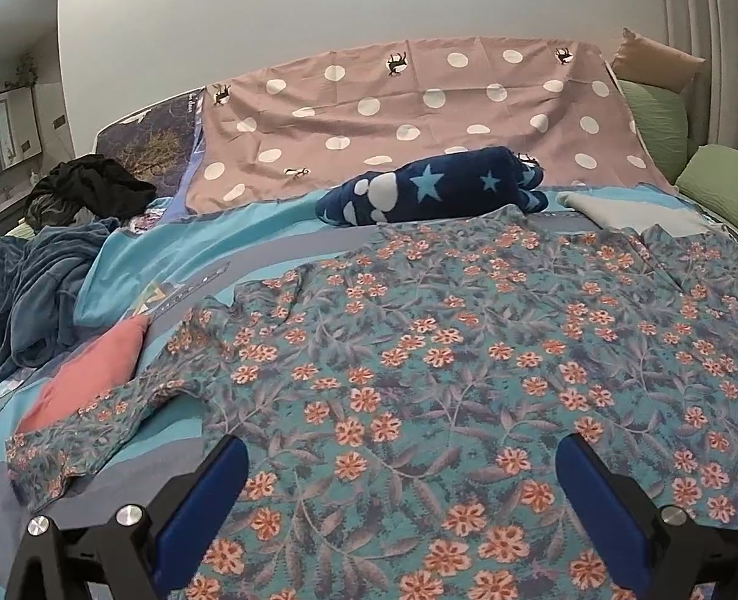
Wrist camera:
farther one between the spot at (227, 585) and the spot at (535, 80): spot at (535, 80)
farther item, the spot at (320, 594) vs the spot at (221, 419): spot at (221, 419)
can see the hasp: no
closer to viewer the spot at (575, 187) vs the floral shirt @ (462, 380): floral shirt @ (462, 380)
bed pixel: (112, 259)
